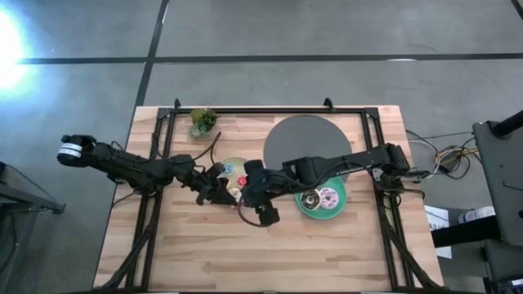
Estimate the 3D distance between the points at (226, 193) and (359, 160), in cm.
40.3
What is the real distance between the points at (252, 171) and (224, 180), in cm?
16.3
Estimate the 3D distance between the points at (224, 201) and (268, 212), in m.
0.150
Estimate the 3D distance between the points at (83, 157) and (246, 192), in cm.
47.1
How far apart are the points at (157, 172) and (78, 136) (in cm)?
23.2
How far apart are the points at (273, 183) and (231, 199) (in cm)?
22.8
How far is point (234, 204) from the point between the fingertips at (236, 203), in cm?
0.6
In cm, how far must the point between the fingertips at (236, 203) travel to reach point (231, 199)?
2.1
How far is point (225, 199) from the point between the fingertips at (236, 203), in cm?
3.5
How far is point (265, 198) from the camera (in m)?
0.698
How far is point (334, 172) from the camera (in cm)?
62.2
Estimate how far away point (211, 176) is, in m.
0.783
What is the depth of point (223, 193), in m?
0.783
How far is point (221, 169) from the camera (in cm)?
78.3
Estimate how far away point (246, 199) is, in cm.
67.6
